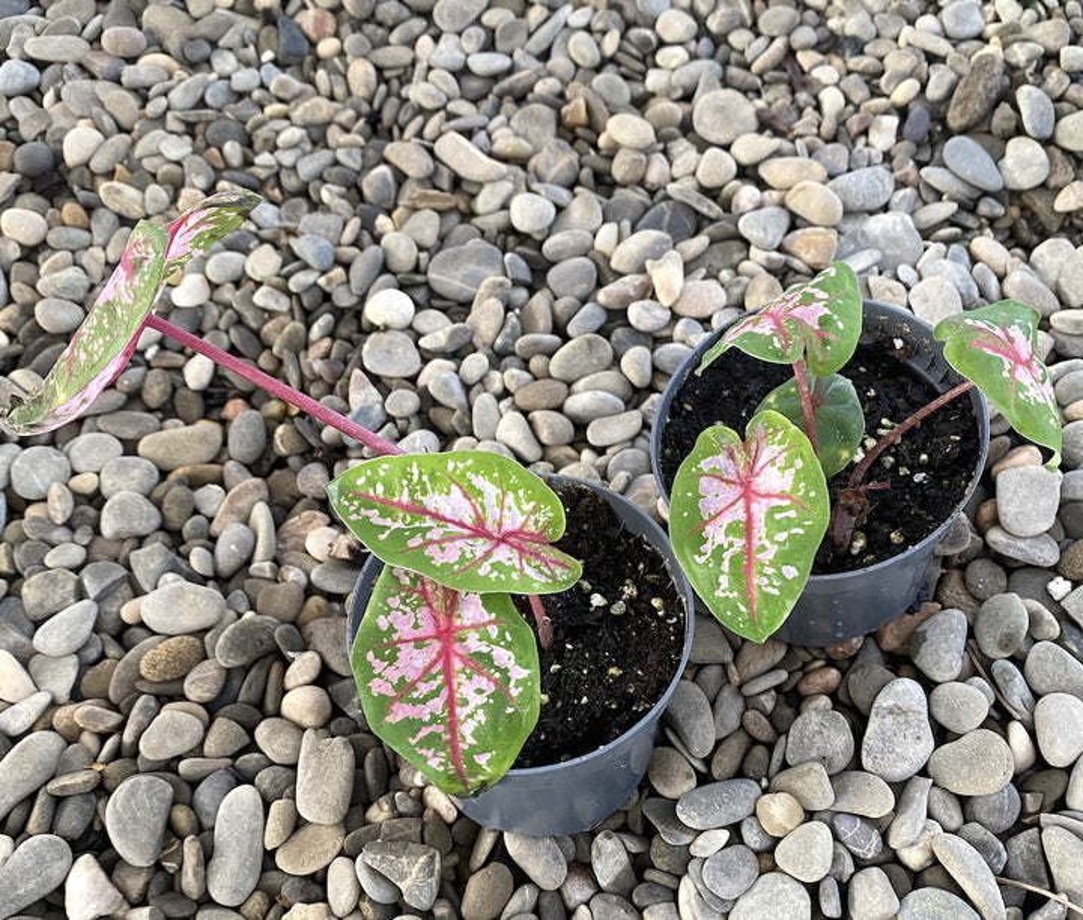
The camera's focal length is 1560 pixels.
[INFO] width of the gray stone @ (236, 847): 1.7 centimeters
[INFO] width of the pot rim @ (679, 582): 12.0 centimeters
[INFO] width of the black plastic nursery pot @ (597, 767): 11.7 centimeters
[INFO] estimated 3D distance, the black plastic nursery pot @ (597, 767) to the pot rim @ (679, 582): 6.9 centimeters
